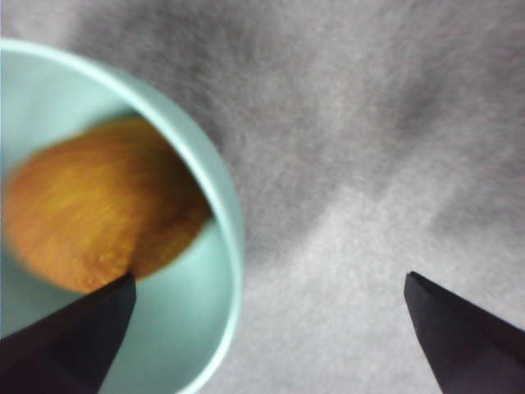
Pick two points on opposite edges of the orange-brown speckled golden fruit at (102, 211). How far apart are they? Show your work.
Physical size ≈ 4.5 cm
Edge pixels: (71, 138), (129, 271)
Size in the image = √((129 - 71)² + (271 - 138)²) = 145 px
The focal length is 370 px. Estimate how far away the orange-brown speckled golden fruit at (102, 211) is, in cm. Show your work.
Distance = focal length · physical size / size in the image = 370 · 4.5 / 145 = 11.5 cm
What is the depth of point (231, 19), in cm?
12.8
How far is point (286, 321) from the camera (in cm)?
16.8
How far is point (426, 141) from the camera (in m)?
0.13
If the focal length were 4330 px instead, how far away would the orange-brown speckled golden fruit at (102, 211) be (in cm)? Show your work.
Distance = focal length · physical size / size in the image = 4330 · 4.5 / 145 = 134.4 cm
